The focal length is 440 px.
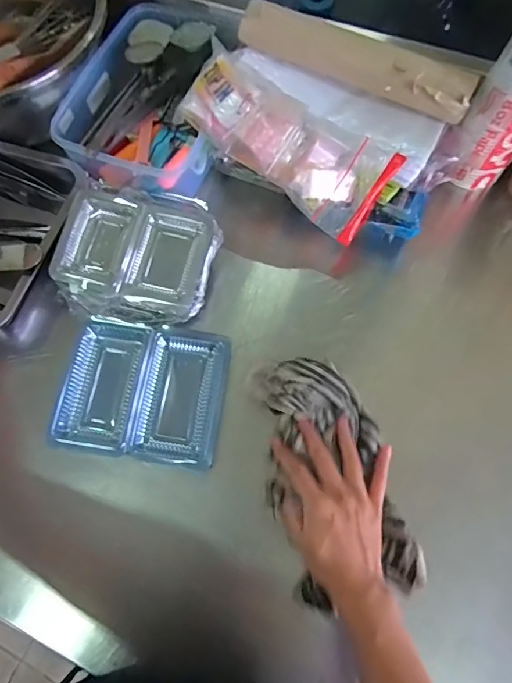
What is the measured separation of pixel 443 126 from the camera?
0.552 meters

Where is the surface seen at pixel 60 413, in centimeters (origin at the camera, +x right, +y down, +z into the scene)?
(-21.9, 8.0, 48.3)

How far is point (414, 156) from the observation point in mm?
530

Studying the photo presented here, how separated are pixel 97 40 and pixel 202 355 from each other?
0.448m

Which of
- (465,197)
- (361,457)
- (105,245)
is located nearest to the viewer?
(361,457)

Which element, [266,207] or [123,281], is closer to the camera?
[123,281]

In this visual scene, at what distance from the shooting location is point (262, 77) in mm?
530

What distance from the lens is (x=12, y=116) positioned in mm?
583

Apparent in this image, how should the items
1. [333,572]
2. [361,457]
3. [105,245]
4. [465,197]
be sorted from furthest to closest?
[465,197] → [105,245] → [361,457] → [333,572]

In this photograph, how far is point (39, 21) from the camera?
588mm

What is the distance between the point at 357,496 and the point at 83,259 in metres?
0.406

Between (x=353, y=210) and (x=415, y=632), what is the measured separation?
18.97 inches

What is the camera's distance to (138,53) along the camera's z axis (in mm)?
596

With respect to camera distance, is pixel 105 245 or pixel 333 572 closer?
pixel 333 572

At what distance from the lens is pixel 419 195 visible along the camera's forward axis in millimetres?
559

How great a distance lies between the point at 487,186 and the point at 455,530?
1.429 ft

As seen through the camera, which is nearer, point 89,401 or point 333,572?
point 333,572

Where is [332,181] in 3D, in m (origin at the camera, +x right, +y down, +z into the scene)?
(0.090, -0.189, 0.532)

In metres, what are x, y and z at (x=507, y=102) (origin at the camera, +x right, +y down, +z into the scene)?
(0.269, -0.255, 0.494)

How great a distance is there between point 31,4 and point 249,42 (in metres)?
0.346

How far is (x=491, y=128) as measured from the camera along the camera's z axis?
522 mm

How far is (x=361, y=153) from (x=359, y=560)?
43.7cm

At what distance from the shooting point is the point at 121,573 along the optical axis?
727 millimetres
